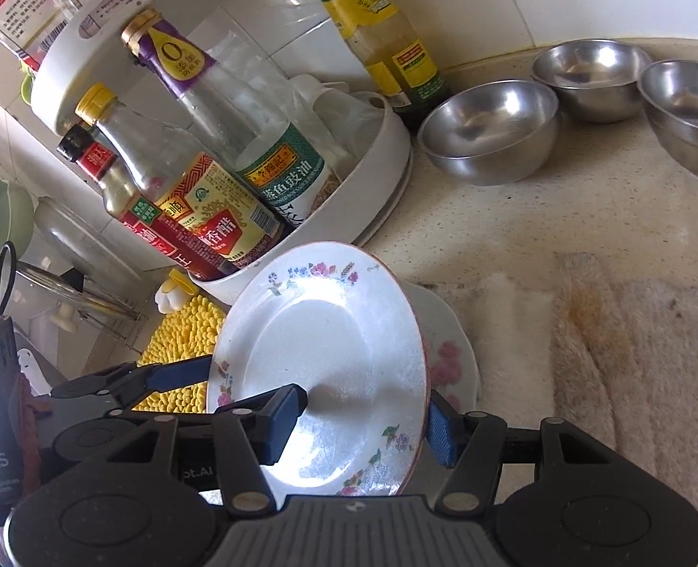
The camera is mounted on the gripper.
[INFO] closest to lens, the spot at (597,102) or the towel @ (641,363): towel @ (641,363)
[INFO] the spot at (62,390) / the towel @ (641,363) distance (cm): 32.3
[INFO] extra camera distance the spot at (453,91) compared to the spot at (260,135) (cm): 12.1
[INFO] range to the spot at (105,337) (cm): 63.4
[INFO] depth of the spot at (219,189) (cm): 26.2
